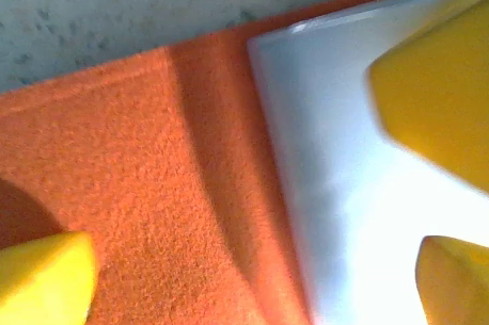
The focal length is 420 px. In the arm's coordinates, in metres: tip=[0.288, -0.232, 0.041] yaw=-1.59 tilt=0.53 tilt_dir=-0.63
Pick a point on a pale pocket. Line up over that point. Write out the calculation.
Pale pocket: at (334, 159)
Where the gripper would land: (224, 219)
Gap right in the image ≈ 0.035 m
Gap up in the image ≈ 0.016 m
Image right, in the arm's axes = (cos(yaw), sin(yaw)) = (cos(-1.59), sin(-1.59)) = (-0.019, -1.000)
Image up, in the arm's axes = (-sin(yaw), cos(yaw)) = (1.000, -0.019)
Move = gap right · image right + gap up · image up = 0.035 · (-0.019, -1.000) + 0.016 · (1.000, -0.019) = (0.015, -0.035) m
New position = tip + move = (0.288, -0.232) + (0.015, -0.035) = (0.303, -0.267) m
Distance to move = √(0.015² + (-0.035)²) = 0.038 m
Lined up before moving (within 0.02 m)? 0.038 ≥ 0.02, so no
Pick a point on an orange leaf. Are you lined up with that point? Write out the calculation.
Orange leaf: at (142, 201)
Where the gripper would land: (224, 219)
Gap right in the image ≈ -0.023 m
Gap up in the image ≈ 0.007 m
Image right, in the arm's axes = (cos(yaw), sin(yaw)) = (cos(-1.59), sin(-1.59)) = (-0.019, -1.000)
Image up, in the arm's axes = (-sin(yaw), cos(yaw)) = (1.000, -0.019)
Move = gap right · image right + gap up · image up = -0.023 · (-0.019, -1.000) + 0.007 · (1.000, -0.019) = (0.007, 0.023) m
New position = tip + move = (0.288, -0.232) + (0.007, 0.023) = (0.295, -0.209) m
Distance to move = √(0.007² + 0.023²) = 0.024 m
Lined up (within 0.02 m)? 0.024 ≥ 0.02, so no
